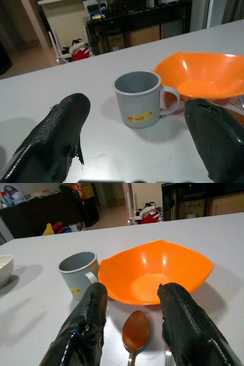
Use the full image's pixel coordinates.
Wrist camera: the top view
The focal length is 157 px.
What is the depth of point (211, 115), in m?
0.07
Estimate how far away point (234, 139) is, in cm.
6.4
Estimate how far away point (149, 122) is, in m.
0.27
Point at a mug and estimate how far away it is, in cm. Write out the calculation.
Position in the image: (139, 98)
Opposite edges: (118, 105), (175, 89)
Size in pixels = √((175 - 118)² + (105 - 89)²) = 59 px
Actual size ≈ 9.7 cm
Depth = focal length × actual size / size in pixels = 157 × 9.7 / 59 = 25.8 cm
